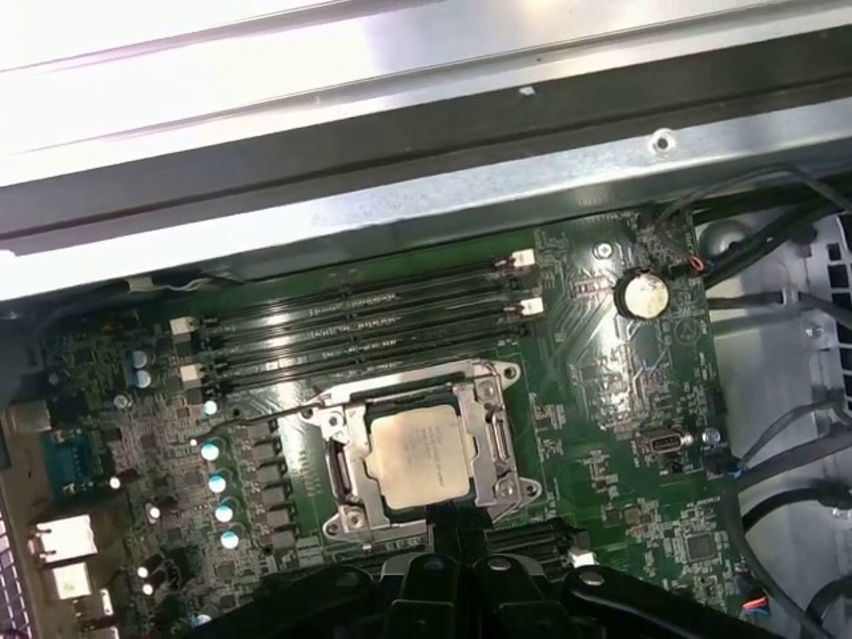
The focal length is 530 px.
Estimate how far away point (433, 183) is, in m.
0.091
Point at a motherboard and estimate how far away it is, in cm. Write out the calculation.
Location: (253, 433)
Opposite edges: (43, 439), (723, 408)
Size in pixels = sqrt((723 - 43)^2 + (439 - 408)^2) = 681 px
Real size ≈ 31.2 cm
Depth = focal length * real size / size in pixels = 530 * 31.2 / 681 = 24.3 cm
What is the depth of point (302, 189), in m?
0.090
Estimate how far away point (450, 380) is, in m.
0.242
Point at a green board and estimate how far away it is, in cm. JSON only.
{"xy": [607, 378], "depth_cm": 24.7}
